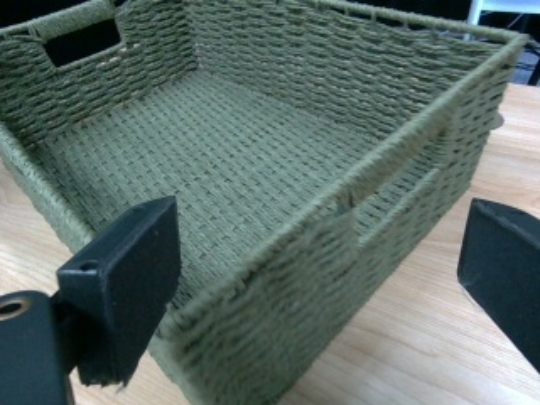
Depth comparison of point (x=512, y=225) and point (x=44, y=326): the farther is point (x=512, y=225).
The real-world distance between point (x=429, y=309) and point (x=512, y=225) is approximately 16 cm.
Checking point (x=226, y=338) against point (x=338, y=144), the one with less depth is point (x=226, y=338).
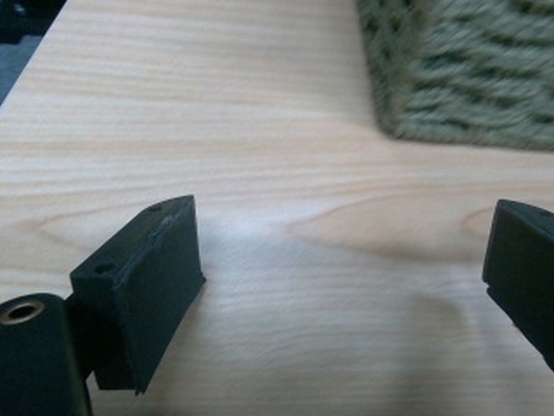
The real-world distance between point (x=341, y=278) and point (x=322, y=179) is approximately 4 cm.
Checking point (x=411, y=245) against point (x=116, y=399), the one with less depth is point (x=116, y=399).
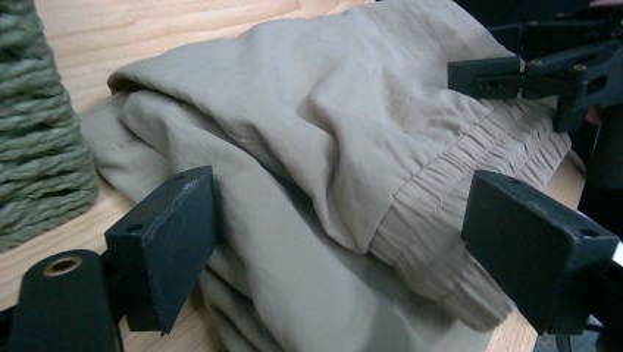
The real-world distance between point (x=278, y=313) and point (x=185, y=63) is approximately 9 cm.
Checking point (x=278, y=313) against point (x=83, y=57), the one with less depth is point (x=278, y=313).
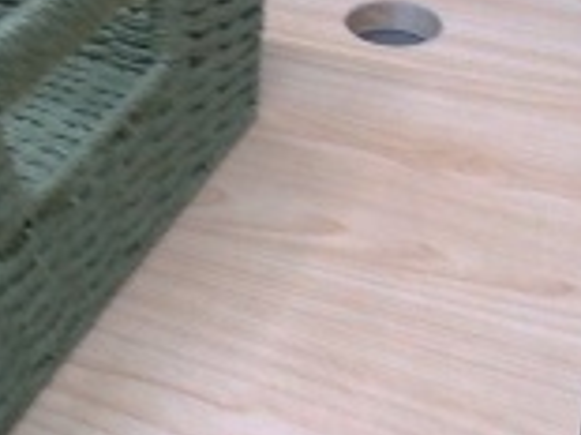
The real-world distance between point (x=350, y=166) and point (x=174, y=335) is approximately 12 cm.
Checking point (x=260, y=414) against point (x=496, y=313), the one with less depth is point (x=260, y=414).
